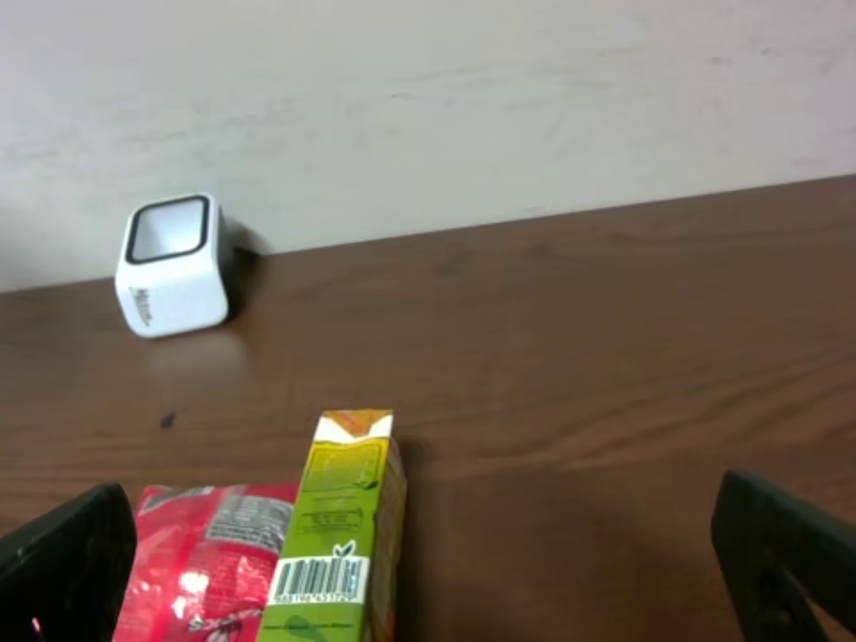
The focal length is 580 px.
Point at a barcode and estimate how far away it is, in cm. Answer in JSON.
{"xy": [316, 580], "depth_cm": 21.5}
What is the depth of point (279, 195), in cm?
59.9
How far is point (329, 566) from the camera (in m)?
0.220
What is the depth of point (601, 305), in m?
0.449
